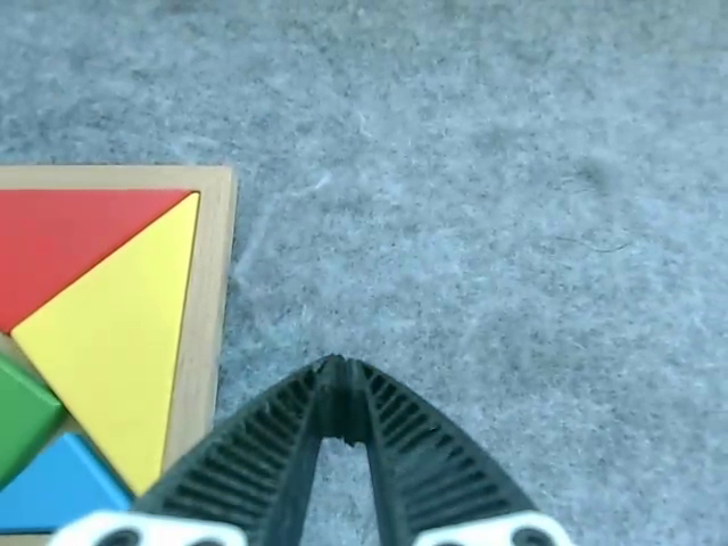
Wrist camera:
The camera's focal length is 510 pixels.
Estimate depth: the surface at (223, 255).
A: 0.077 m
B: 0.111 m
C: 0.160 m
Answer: C
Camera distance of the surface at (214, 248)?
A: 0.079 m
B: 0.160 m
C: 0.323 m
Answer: B
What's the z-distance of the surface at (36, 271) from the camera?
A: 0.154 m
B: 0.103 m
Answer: A
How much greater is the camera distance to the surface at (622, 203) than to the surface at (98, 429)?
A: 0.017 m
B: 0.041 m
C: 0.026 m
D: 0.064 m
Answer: B
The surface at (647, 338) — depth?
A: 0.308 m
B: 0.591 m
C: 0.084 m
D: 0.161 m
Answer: D
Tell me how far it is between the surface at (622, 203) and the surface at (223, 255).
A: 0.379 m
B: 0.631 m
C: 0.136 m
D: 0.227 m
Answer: C
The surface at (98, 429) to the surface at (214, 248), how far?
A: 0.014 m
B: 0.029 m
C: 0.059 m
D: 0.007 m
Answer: C
